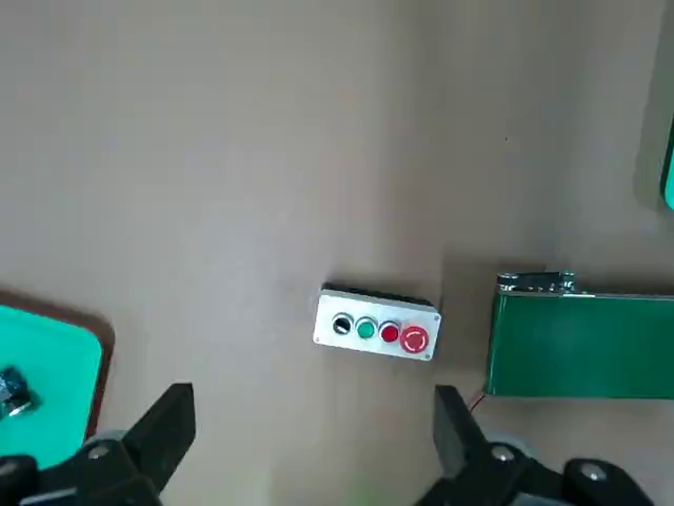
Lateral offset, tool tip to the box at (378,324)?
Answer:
2.2 in to the right to line up with the box.
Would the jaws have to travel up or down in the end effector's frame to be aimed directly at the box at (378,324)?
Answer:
To aim directly at the box at (378,324), the end effector must shift, in its own frame, down.
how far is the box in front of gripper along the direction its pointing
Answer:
It's 15.7 in.
